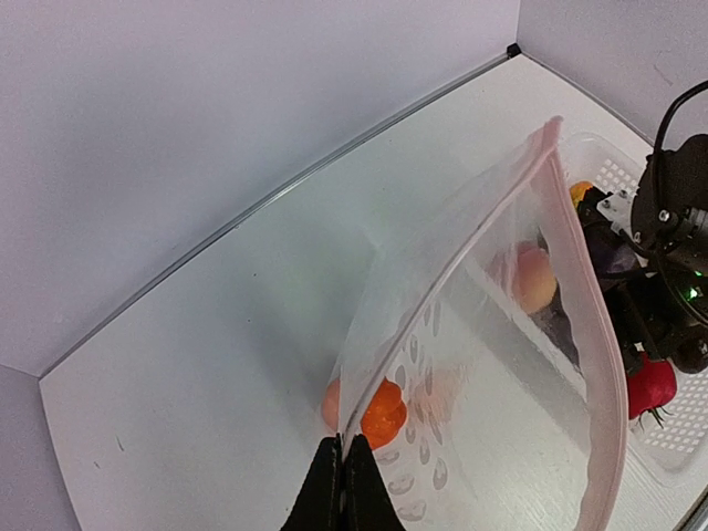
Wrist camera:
the surface at 472,125 camera range:
21.5 inches.
distance camera to the surface at 468,387:
14.9 inches.
which nearer the surface at 308,81 vs the surface at 110,162:
The surface at 110,162.
the surface at 169,64 camera distance:
13.6 inches.
the surface at 175,467 camera distance:
15.8 inches.
Euclidean the surface at 468,387–the surface at 472,125:
15.6 inches.
Distance (the surface at 308,81, the surface at 110,162):
10.9 inches.
